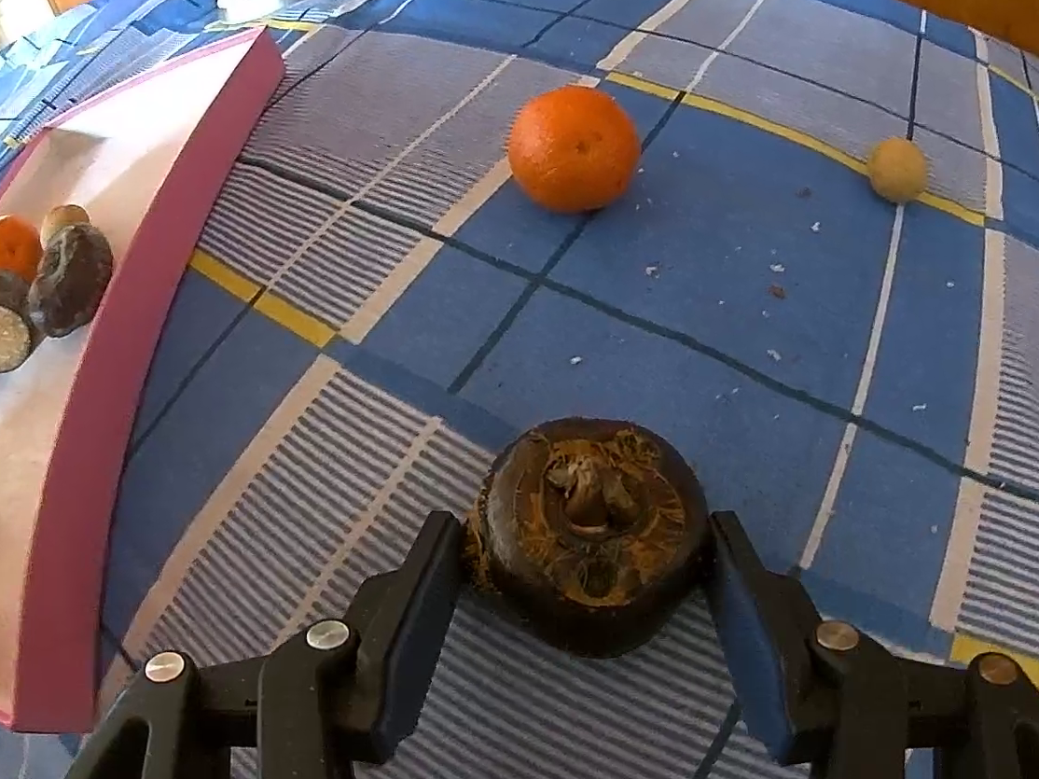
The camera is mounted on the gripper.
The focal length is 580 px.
Picture this frame reflected across its horizontal center line. On which side of the dark brown fruit at pixel <589, 534>, left or right, does the small tan ball at pixel <895, 167> land?
=> right
Would a gripper starting at the left edge of the image have less or more risk of hitting the cloth at pixel <1030, 411> than one at the right edge?
=> less
If I'm facing the camera, should I look to my right or left of the small tan ball at pixel <895, 167> to find the dark brown fruit at pixel <589, 534>?
=> right
If you wanted to hide one of these under the other, which would go underneath, the small tan ball at pixel <895, 167> or the dark brown fruit at pixel <589, 534>?
=> the small tan ball
If the picture were mirrored top-to-bottom, would the dark brown fruit at pixel <589, 534> then sit nearer the top edge than the small tan ball at pixel <895, 167>?
=> yes
If the camera's far clipping plane were pulled steadily inward, which of the small tan ball at pixel <895, 167> or the dark brown fruit at pixel <589, 534> would get clipped first?
=> the small tan ball
